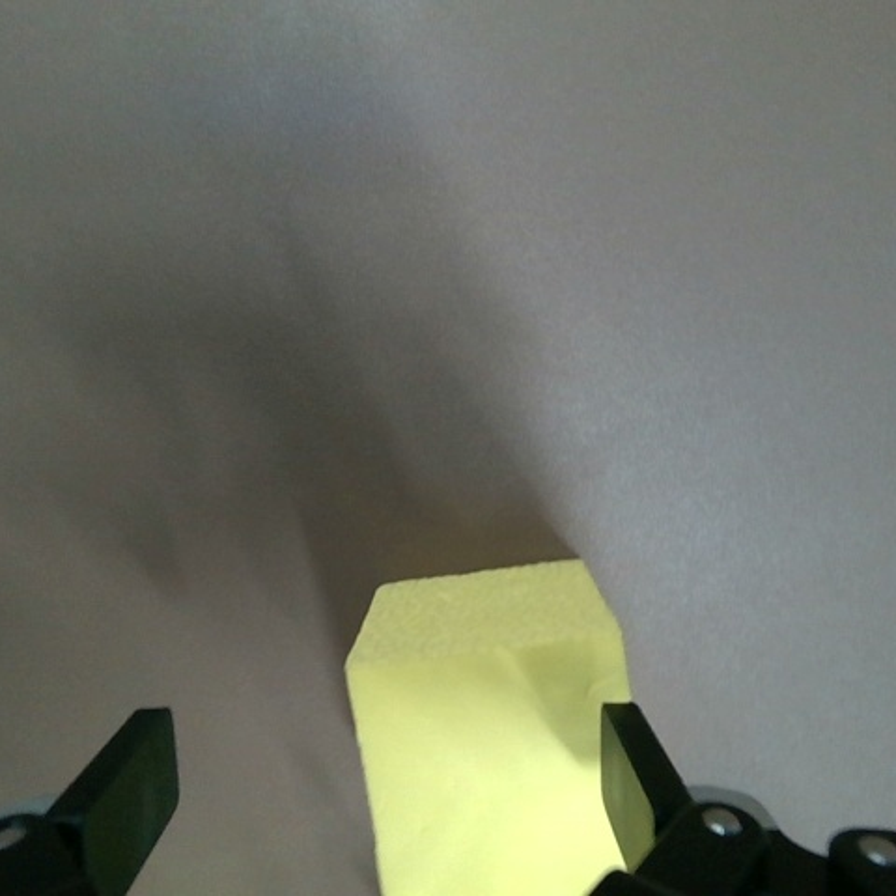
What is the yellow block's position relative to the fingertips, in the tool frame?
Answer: That's 2.0 centimetres to the right, 1.5 centimetres up and 1.4 centimetres back.
